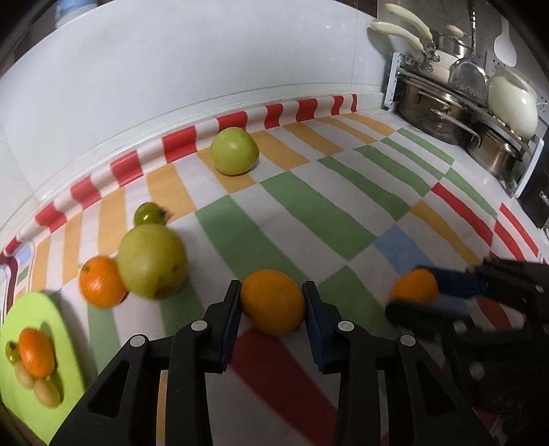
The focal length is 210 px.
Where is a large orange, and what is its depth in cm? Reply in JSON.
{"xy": [271, 299], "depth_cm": 9.8}
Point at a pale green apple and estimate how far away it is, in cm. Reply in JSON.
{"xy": [235, 152], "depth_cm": 18.8}
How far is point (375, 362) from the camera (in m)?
0.055
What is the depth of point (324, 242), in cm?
15.8
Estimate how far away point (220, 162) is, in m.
0.196
